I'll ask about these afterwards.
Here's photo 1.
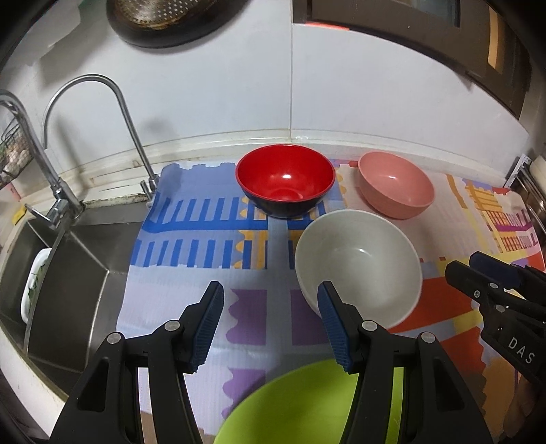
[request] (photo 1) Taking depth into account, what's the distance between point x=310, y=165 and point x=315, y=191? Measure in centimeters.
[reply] 3.7 cm
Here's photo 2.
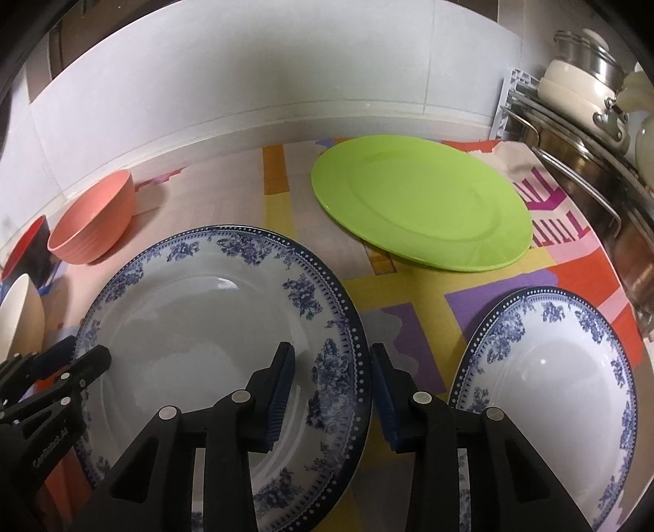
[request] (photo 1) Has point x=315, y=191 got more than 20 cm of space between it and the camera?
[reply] yes
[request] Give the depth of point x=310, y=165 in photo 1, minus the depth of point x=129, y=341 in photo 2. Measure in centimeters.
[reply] 14.1 cm
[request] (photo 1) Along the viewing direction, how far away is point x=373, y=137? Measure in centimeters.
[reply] 31.6 cm
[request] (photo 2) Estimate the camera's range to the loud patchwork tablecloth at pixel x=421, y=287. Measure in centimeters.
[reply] 15.9 cm
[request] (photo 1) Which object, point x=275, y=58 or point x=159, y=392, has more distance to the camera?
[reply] point x=275, y=58
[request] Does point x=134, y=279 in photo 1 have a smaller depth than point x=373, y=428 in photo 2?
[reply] no
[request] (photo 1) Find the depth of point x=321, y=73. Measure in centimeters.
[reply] 23.6 cm
